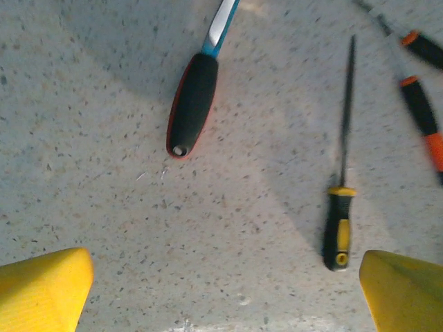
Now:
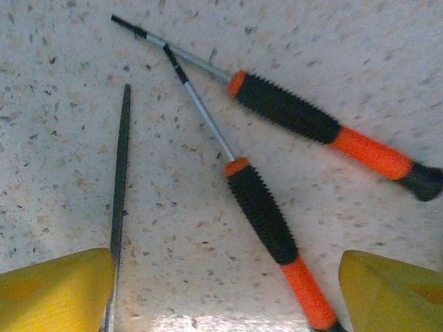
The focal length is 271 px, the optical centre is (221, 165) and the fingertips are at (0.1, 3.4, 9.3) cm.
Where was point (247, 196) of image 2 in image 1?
[412, 97]
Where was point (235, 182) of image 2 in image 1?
[406, 90]
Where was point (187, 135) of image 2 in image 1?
[380, 65]
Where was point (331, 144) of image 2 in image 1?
out of view
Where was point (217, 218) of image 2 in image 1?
[393, 112]
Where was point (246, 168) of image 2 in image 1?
[415, 81]
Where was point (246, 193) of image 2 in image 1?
[412, 96]
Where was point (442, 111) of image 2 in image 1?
out of view
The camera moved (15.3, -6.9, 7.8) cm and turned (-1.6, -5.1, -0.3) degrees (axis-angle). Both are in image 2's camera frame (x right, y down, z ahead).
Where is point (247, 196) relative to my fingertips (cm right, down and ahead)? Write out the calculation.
Same point in image 1: (412, 97)
Lens distortion: small
Corrected for the turn = (412, 97) rotated by (1.6, 5.1, 0.3) degrees = (453, 85)
Parallax in x = 453 - 247 = 206 px
Pixels from centre = 453 - 221 = 232 px
Depth = (focal length · move right - pixels from centre · move ahead) / parallax = (271 · 15.3 - 232 · 7.8) / 206 = (4146.3 - 1809.6) / 206 = 2336.7 / 206 = 11.3 cm
Right of the camera = (x - centre x) · depth / focal length = (247 - 221) · 11.3 / 271 = 1.1 cm
Down from the camera = (y - centre y) · depth / focal length = (196 - 165) · 11.3 / 271 = 1.3 cm
Offset = (right, down, depth) - fingertips = (1.1, 1.3, 11.3) - (0.1, 3.4, 9.3) = (1.0, -2.1, 2.0) cm
Is that point where the fingertips would close? no
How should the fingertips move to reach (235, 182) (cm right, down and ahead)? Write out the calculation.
Same point in image 1: (406, 90)
Lens distortion: small
Corrected for the turn = (406, 90) rotated by (1.6, 5.1, 0.3) degrees = (446, 77)
Parallax in x = 446 - 235 = 211 px
Pixels from centre = 446 - 221 = 225 px
Depth = (focal length · move right - pixels from centre · move ahead) / parallax = (271 · 15.3 - 225 · 7.8) / 211 = (4146.3 - 1755) / 211 = 2391.3 / 211 = 11.3 cm
Right of the camera = (x - centre x) · depth / focal length = (235 - 221) · 11.3 / 271 = 0.6 cm
Down from the camera = (y - centre y) · depth / focal length = (182 - 165) · 11.3 / 271 = 0.7 cm
Offset = (right, down, depth) - fingertips = (0.6, 0.7, 11.3) - (0.1, 3.4, 9.3) = (0.5, -2.7, 2.0) cm
Is that point where the fingertips would close? no
